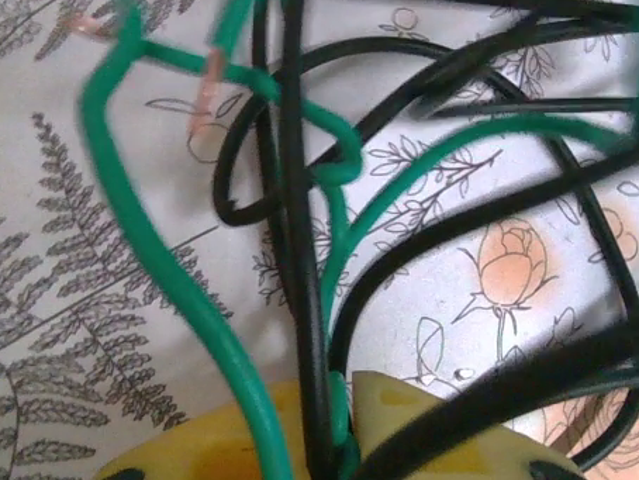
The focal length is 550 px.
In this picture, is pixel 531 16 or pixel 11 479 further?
pixel 531 16

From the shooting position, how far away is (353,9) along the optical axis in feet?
0.38

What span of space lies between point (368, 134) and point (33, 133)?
62mm

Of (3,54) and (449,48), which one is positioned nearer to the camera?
(3,54)

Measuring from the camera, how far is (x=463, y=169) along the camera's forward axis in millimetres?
114

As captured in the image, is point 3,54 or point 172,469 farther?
point 3,54

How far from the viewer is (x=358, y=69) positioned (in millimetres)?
112

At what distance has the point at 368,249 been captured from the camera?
10.6 centimetres

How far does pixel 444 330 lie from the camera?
107mm

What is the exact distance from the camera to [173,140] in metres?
0.10

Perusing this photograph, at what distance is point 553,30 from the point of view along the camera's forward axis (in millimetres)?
126

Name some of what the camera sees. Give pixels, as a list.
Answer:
- black wire (310,328)
- green wire (192,311)

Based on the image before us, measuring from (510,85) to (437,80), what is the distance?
0.02m

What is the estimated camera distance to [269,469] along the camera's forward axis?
2.55 inches

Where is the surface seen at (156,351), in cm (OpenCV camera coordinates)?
(-2.7, 1.9, 9.4)

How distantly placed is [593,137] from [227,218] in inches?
3.33

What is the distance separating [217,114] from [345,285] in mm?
40

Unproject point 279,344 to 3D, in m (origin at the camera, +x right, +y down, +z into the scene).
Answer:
(-0.007, 0.018, 0.099)
